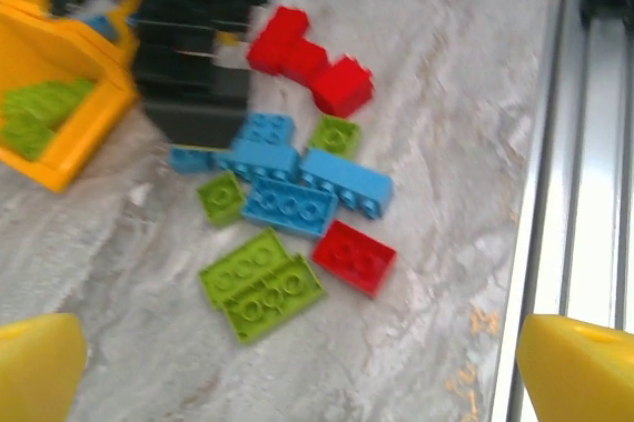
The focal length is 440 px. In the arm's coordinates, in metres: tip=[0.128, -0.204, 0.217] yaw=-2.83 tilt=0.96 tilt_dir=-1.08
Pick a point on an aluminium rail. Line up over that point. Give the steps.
Aluminium rail: at (588, 130)
Spot straight below the gripper: (381, 383)
Offset right in the picture ~ 0.161 m
Offset up in the picture ~ 0.164 m
Picture right, in the arm's axes = (cos(yaw), sin(yaw)) = (cos(-2.83), sin(-2.83)) = (-0.952, -0.307)
Picture up, in the arm's axes = (-sin(yaw), cos(yaw)) = (0.307, -0.952)
Move = offset right * picture right + offset up * picture up = 0.161 * (-0.952, -0.307) + 0.164 * (0.307, -0.952) = (-0.103, -0.206) m
Target = tip + move = (0.128, -0.204) + (-0.103, -0.206) = (0.025, -0.410) m
Distance to move = sqrt((-0.103)**2 + (-0.206)**2) = 0.230 m
Lined up to begin with (within 0.02 m)? 0.230 >= 0.02, so no
